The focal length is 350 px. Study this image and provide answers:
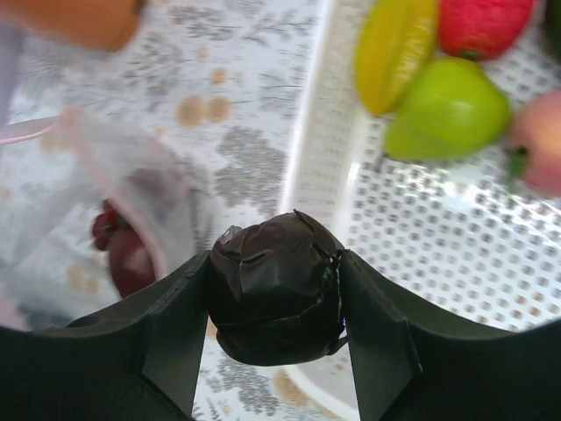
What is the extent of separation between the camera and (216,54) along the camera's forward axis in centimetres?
39.3

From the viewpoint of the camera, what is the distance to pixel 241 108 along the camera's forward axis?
0.378m

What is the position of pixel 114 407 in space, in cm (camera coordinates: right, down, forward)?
(-3.1, 3.6, 6.4)

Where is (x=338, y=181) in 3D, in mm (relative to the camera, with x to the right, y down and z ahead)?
(53, -30, 315)

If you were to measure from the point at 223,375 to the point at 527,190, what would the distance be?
34.8 cm

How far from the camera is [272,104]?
14.24 inches

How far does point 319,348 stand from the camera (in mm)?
118

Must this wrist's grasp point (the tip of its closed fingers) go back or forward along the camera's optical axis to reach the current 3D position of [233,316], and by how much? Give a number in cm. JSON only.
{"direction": "back", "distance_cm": 3.2}

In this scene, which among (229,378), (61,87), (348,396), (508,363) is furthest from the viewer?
(61,87)

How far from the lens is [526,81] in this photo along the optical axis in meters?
0.262

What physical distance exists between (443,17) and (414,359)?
26.4 centimetres

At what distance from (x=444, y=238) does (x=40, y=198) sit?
1.877 feet

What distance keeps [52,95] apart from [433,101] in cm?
55.0

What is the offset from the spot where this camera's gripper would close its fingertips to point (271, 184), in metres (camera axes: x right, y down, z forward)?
(-0.009, -0.050, 0.213)

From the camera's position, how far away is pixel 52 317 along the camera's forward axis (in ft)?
1.675

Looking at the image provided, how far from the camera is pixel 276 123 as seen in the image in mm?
360

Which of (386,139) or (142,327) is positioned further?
(386,139)

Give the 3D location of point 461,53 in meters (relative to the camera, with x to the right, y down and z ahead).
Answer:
(0.132, -0.117, 0.248)

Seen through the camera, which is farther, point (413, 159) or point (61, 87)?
point (61, 87)

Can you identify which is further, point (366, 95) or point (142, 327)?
point (366, 95)

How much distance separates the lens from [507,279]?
26.7cm

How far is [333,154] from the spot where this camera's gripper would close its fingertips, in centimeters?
16.9

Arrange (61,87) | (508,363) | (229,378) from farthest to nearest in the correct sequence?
(61,87), (229,378), (508,363)

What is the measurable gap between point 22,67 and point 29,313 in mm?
396

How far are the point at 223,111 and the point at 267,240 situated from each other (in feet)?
0.993

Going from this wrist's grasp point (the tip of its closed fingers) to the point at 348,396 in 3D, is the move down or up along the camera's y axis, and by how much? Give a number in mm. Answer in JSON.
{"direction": "down", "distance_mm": 112}

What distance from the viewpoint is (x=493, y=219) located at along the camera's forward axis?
27.1cm
